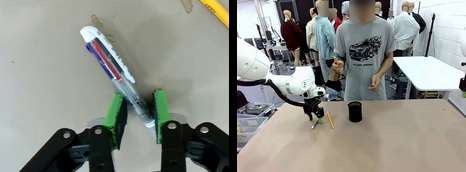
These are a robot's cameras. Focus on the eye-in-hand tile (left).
### distance from the yellow pencil at column 213, row 9 to the white-silver ballpoint pen at column 112, row 63?
Around 7.4 cm

### From this vantage point, how far off is the white-silver ballpoint pen at column 112, row 63?
Around 13.4 cm

### would the white-silver ballpoint pen at column 112, row 63 be more than 3 cm across
True or false?
False

